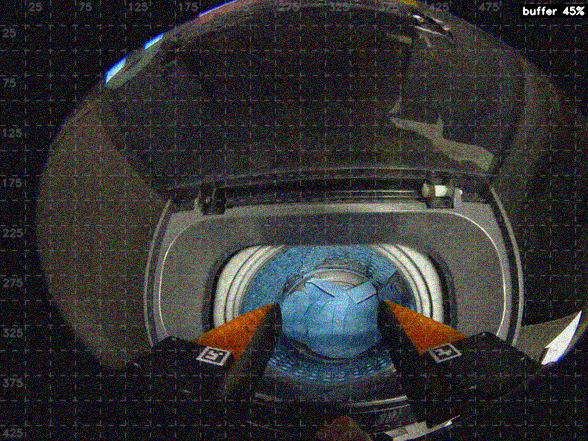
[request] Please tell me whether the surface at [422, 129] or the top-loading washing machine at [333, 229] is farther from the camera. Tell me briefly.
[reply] Farther: the top-loading washing machine at [333, 229]
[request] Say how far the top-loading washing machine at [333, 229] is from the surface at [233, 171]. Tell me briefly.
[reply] 0.12 m
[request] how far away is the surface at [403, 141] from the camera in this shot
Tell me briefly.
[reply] Around 0.13 m.
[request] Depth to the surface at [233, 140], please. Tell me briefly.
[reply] Approximately 0.16 m.
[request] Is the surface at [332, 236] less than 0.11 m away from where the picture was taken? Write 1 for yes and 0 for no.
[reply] 0
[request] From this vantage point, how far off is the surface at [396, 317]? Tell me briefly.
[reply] Depth: 0.10 m.
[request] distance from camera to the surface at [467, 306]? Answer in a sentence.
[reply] The surface at [467, 306] sits about 0.11 m away.
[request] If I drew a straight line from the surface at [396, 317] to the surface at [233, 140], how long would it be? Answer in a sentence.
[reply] The distance is about 0.21 m.
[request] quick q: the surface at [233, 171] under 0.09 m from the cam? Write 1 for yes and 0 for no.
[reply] 0
